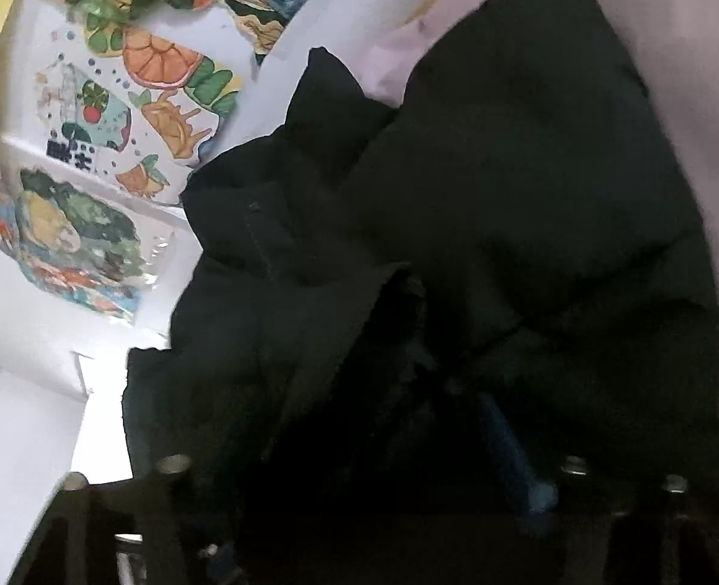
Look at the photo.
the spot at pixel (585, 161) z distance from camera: 9 cm.
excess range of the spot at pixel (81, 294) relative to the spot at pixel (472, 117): 62 cm.
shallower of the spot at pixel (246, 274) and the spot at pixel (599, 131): The spot at pixel (599, 131).
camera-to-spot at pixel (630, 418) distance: 8 cm.
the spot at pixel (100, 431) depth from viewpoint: 150 cm.
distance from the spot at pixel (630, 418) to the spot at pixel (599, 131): 9 cm.
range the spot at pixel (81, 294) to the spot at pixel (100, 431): 124 cm.
